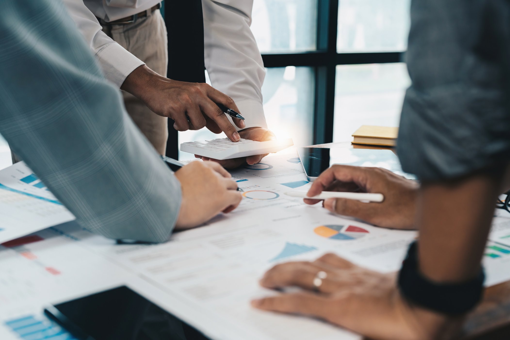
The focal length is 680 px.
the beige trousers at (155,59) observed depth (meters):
1.63
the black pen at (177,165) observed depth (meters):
1.03
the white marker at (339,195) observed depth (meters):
0.96
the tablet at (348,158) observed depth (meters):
1.25
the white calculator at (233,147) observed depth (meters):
1.13
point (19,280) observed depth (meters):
0.80
